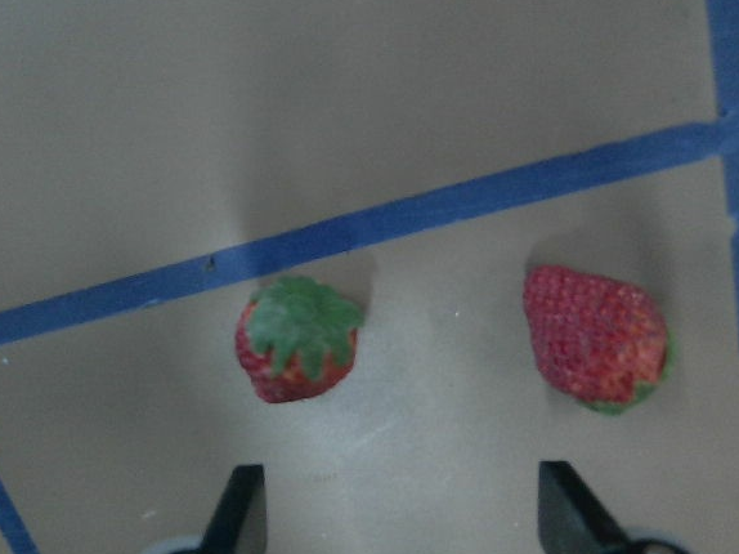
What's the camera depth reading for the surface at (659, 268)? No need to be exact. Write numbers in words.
One hundred fifty-seven millimetres.

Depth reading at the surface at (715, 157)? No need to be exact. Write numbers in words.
One hundred forty-eight millimetres.

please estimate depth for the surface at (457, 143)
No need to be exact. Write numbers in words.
One hundred fifty millimetres.

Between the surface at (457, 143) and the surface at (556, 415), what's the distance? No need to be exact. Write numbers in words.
Eighty-two millimetres.

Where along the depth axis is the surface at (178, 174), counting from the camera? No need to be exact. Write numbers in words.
One hundred fifty-six millimetres.

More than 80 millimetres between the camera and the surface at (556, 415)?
Yep.

